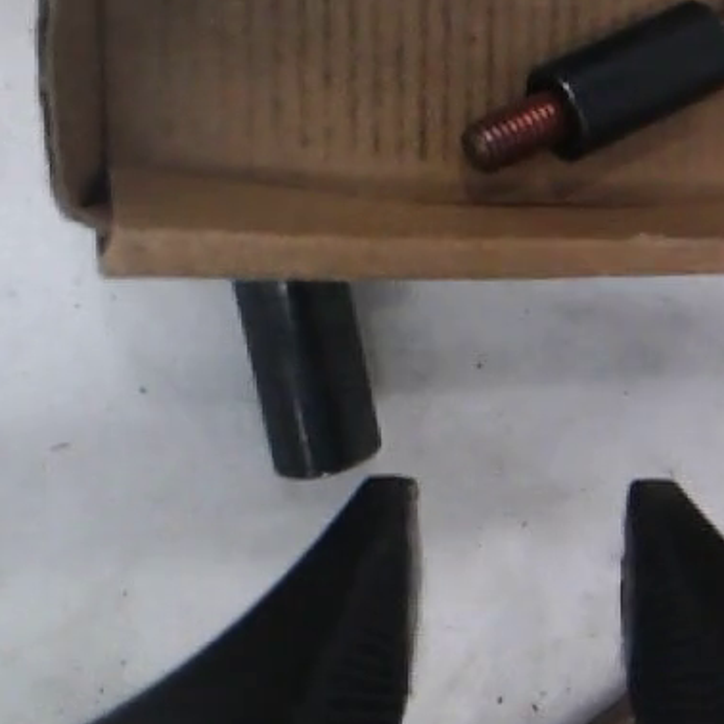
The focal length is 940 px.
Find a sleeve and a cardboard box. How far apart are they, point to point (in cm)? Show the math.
Sleeve: pixel (305, 380), depth: about 14.8 cm
Cardboard box: pixel (541, 234), depth: about 13.7 cm
Gap across the image: about 4.3 cm
Depth gap = 14.8 - 13.7 = 1.1 cm
Straight-line distance = sqrt(gap across the image^2 + depth gap^2) = sqrt(4.3^2 + 1.1^2) = 4.4 cm
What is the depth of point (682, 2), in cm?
17.0
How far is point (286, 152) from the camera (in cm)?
15.4
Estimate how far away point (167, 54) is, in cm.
14.6
